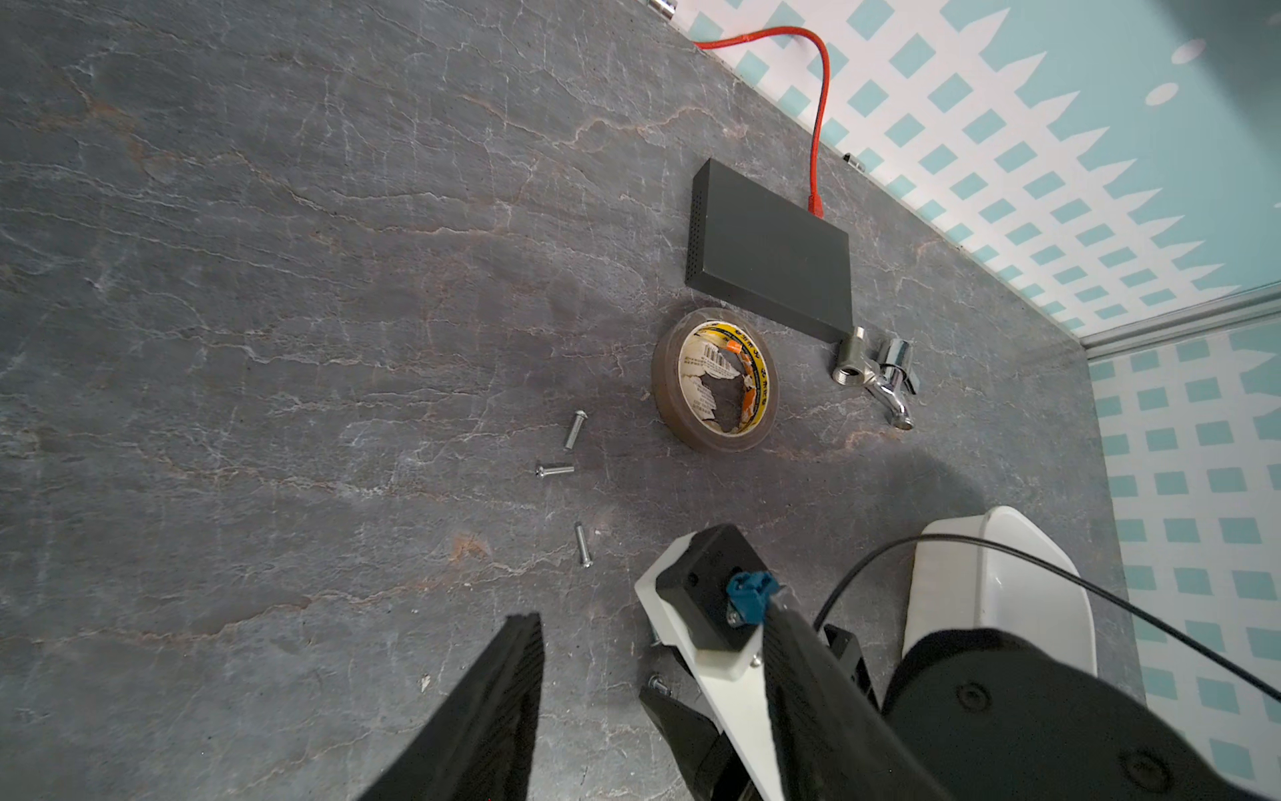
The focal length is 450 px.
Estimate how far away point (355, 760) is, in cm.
19.6
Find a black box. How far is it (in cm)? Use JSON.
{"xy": [767, 254], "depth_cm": 36.2}
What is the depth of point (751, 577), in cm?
15.3
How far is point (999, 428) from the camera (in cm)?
51.3
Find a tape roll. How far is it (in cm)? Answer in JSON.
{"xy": [714, 365], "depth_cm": 32.6}
